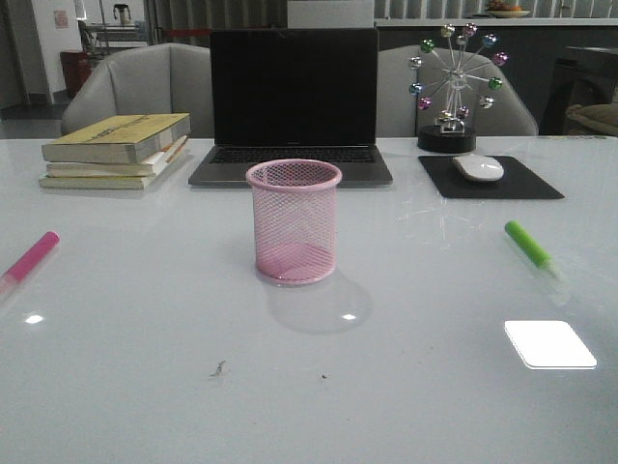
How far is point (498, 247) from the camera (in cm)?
52.6
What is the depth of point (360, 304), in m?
0.427
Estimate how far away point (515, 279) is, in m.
0.462
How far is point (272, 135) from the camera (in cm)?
88.4
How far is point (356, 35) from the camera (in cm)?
84.8
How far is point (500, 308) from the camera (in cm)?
41.7
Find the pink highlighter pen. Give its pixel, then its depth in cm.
(49, 240), 51.3 cm
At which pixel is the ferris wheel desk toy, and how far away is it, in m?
(446, 132), 0.875 m
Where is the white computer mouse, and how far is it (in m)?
(472, 166), 0.706 m
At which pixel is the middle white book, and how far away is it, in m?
(147, 167), 0.697 m
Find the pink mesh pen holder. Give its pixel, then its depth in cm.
(294, 197), 41.3 cm
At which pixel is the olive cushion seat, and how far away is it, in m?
(603, 118), 1.561 m
